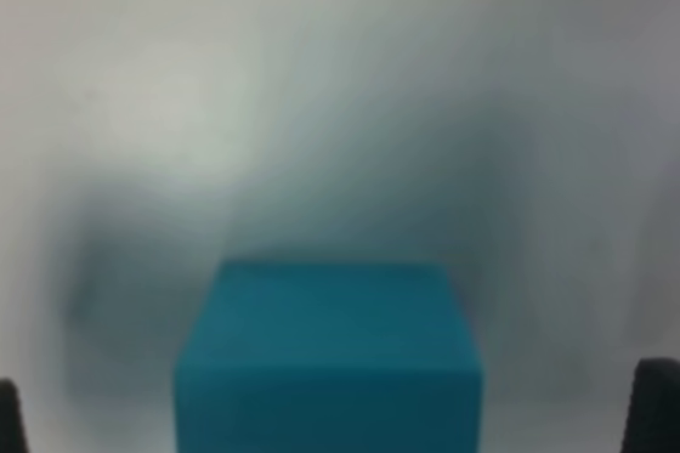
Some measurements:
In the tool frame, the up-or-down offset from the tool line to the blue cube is 0.8 inches up.
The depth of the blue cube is 3.6 inches.
